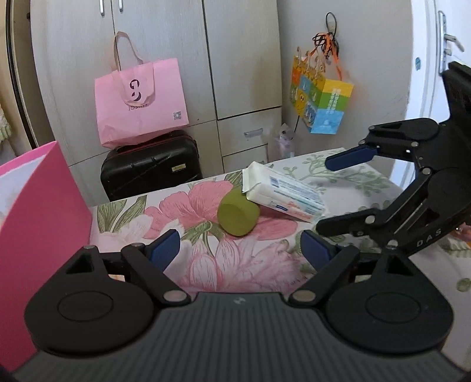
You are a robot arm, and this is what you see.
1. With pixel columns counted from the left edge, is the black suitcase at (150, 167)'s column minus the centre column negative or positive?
negative
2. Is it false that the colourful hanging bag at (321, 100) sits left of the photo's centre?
yes
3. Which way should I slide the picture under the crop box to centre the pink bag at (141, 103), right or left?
right
